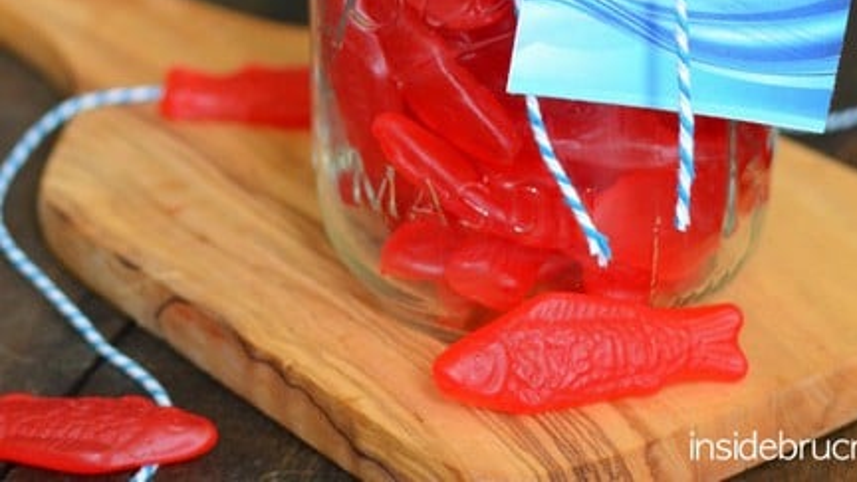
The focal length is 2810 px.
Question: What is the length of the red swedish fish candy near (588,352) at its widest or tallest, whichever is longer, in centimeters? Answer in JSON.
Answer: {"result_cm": 5.0}

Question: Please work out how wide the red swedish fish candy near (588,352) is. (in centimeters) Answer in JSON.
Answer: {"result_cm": 1.7}

